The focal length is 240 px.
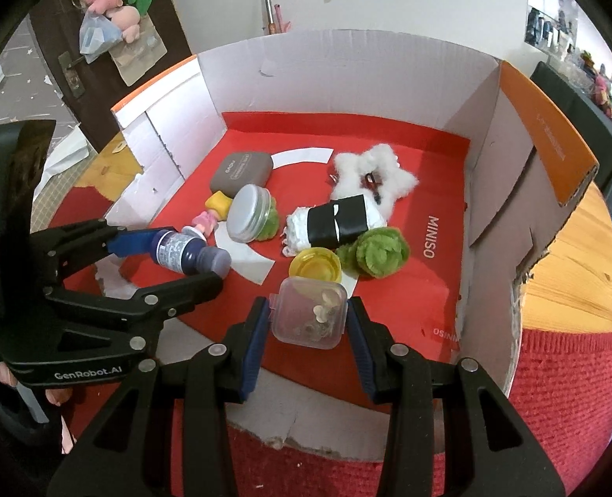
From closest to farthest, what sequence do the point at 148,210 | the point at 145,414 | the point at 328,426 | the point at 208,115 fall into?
the point at 145,414 < the point at 328,426 < the point at 148,210 < the point at 208,115

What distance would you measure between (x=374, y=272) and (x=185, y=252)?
4.46 inches

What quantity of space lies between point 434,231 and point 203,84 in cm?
26.1

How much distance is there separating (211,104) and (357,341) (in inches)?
10.58

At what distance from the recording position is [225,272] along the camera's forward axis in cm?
14.6

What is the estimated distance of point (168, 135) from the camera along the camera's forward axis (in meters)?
0.185

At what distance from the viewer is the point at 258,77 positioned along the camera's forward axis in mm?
183

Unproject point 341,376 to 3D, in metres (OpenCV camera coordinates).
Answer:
(0.018, 0.067, 0.112)

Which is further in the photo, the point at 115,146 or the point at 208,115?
the point at 115,146

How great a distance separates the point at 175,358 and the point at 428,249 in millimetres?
169

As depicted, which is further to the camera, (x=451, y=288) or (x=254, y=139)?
(x=254, y=139)

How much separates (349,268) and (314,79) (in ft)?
0.528

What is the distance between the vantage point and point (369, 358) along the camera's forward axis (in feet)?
0.239

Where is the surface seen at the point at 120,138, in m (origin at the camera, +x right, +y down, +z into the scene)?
(-0.418, -0.244, 0.380)

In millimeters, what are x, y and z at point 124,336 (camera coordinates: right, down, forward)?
(-73, 36, 72)

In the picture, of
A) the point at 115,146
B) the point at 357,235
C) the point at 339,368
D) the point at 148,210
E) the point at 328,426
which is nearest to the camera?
the point at 328,426

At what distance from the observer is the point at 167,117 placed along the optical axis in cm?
17.6

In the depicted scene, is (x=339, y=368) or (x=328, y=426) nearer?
(x=328, y=426)

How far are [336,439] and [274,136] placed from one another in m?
0.251

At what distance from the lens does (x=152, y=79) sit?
141mm

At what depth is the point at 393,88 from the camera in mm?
150

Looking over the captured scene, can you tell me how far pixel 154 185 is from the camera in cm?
19.2

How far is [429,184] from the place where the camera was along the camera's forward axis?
0.554 ft
